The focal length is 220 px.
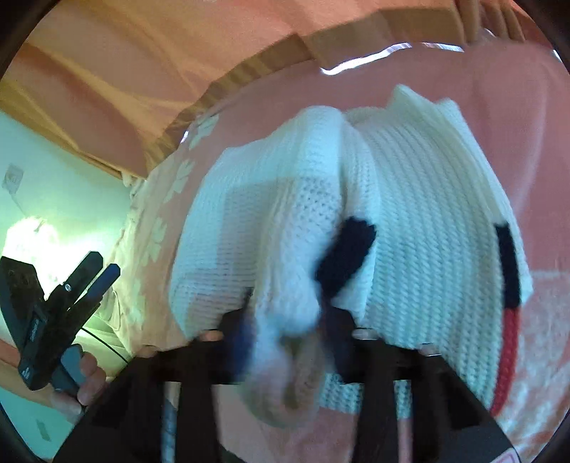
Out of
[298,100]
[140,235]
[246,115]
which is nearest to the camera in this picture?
[298,100]

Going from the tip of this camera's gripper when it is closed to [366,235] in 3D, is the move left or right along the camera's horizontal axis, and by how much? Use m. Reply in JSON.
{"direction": "right", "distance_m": 0.039}

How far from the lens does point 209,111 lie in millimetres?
452

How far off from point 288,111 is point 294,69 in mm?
132

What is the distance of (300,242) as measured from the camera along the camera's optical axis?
0.103 m

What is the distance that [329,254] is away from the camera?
106 mm

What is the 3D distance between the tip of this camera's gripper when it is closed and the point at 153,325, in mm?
364

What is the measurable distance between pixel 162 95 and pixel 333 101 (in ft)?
1.309

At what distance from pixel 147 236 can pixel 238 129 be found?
0.335 meters

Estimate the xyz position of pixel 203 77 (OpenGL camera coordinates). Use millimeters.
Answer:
(-172, 339, -352)

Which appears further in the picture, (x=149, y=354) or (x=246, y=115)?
(x=246, y=115)

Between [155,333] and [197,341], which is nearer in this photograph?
[197,341]

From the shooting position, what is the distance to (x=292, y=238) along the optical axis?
0.335ft

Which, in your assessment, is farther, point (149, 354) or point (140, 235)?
point (140, 235)

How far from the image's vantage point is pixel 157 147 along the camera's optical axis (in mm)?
532

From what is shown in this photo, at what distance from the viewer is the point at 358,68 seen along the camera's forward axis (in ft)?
0.810

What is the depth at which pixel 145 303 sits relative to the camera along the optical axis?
0.387 metres

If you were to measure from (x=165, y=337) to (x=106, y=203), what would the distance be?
2.299 ft

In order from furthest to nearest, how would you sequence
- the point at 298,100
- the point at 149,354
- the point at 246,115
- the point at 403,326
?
the point at 246,115 > the point at 298,100 > the point at 403,326 > the point at 149,354

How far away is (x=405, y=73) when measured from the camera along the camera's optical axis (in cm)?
19.9

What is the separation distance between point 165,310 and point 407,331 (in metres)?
0.372

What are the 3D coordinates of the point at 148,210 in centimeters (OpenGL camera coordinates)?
(-36.5, 7.5, -50.8)

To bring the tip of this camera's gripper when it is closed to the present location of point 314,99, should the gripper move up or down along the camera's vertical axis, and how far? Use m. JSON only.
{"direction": "up", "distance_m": 0.236}

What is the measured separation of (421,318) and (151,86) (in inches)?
23.43

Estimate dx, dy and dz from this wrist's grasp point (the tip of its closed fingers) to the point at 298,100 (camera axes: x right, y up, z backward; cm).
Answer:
(1.8, 24.7, -16.2)

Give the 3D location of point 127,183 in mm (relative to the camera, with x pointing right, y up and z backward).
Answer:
(-577, 199, -638)

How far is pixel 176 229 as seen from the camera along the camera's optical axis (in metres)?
0.379
